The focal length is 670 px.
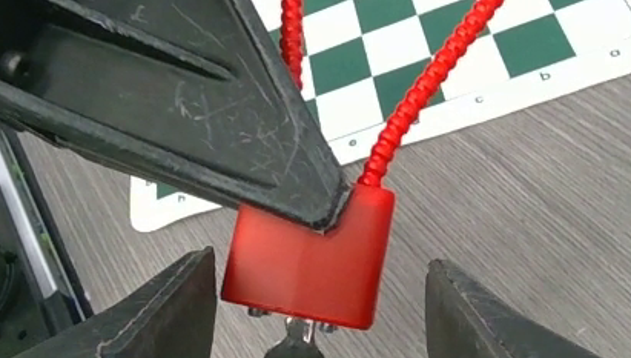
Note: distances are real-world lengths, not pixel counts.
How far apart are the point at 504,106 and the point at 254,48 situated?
249mm

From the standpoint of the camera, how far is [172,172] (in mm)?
138

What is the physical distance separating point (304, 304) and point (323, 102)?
28.1 centimetres

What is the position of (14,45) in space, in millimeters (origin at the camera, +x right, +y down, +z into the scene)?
(-62, -27, 138)

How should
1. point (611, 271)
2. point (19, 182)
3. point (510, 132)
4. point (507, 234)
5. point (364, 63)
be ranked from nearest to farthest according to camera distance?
1. point (611, 271)
2. point (507, 234)
3. point (510, 132)
4. point (364, 63)
5. point (19, 182)

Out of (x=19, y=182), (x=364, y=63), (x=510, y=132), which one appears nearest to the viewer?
(x=510, y=132)

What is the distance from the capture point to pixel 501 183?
0.338 m

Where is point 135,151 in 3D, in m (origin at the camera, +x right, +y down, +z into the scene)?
(-0.036, -0.006, 0.135)

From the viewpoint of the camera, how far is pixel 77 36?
144 millimetres

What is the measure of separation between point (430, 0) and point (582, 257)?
0.197 meters

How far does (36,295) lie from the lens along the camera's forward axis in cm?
39.8

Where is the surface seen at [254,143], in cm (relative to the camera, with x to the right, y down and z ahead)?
(-1.3, -0.7, 13.7)

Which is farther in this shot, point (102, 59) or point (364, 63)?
point (364, 63)

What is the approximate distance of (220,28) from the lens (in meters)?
0.143

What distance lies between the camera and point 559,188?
325mm

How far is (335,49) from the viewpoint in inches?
16.89

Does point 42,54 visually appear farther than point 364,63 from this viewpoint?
No

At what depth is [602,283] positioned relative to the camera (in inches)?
11.56

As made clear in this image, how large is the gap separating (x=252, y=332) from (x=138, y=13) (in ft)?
0.755

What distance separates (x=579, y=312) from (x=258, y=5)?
1.002 ft

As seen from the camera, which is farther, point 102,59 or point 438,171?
point 438,171

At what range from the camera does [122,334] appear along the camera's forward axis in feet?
0.315
